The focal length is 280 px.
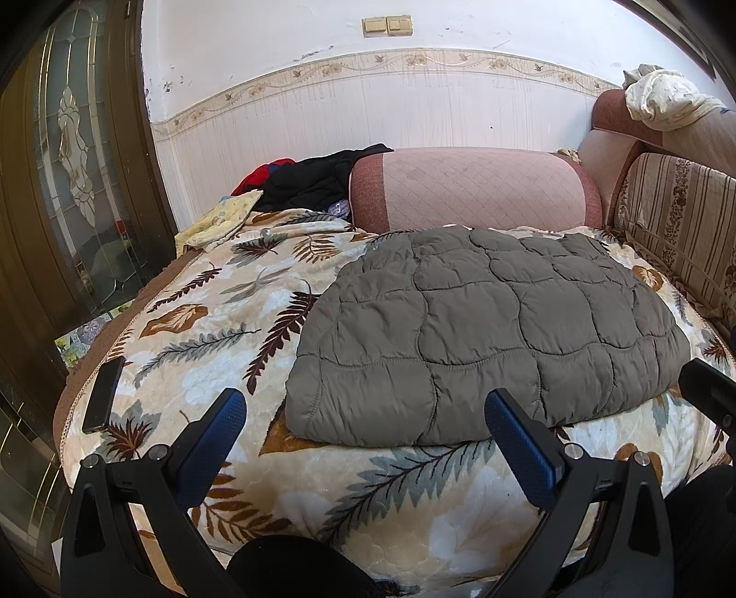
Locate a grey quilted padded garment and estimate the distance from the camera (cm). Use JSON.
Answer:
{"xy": [488, 330], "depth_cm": 24.3}

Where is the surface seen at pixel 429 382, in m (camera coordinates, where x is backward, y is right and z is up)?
(-0.227, 0.053, -0.062)

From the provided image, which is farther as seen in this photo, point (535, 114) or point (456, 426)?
point (535, 114)

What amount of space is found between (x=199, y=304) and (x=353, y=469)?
478mm

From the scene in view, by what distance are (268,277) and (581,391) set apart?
0.592 meters

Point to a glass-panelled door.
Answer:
[69,160]

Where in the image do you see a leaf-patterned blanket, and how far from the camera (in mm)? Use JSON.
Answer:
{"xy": [207, 322], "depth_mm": 463}

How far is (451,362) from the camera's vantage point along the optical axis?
0.233m

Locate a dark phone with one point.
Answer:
(104, 393)

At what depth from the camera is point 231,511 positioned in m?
0.203

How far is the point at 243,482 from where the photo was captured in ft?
0.751

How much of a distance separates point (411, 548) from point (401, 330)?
208 mm

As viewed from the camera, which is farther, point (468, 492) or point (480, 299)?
point (480, 299)

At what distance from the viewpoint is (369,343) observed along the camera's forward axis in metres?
0.266

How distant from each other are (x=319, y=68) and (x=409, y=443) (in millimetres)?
1141

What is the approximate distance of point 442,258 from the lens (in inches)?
13.81

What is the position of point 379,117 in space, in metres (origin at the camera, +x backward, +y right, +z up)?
(-0.851, 0.047, 0.686)

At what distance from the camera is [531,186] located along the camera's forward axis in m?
0.667

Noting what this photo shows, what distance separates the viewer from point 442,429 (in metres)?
0.220

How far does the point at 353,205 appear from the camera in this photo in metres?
0.808

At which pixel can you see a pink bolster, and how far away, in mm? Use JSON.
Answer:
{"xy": [473, 188], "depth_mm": 695}
